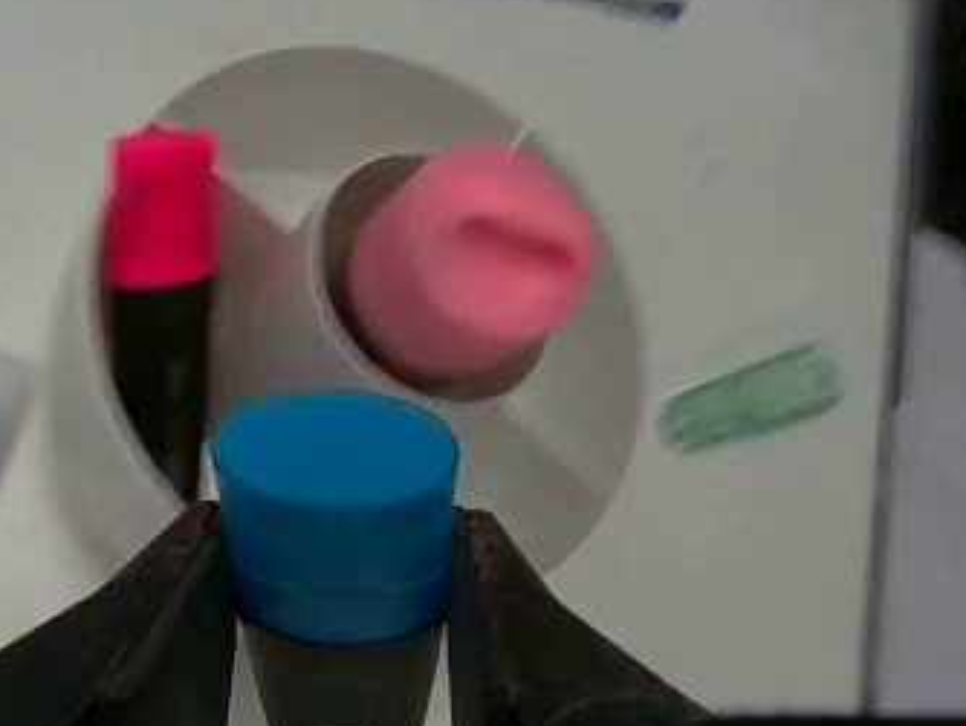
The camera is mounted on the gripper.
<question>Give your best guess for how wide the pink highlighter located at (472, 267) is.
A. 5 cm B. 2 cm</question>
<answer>A</answer>
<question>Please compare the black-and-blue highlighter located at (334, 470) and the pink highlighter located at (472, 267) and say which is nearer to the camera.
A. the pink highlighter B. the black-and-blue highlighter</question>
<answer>B</answer>
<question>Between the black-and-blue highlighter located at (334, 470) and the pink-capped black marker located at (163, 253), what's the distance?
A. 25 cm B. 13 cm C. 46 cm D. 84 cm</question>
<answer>B</answer>
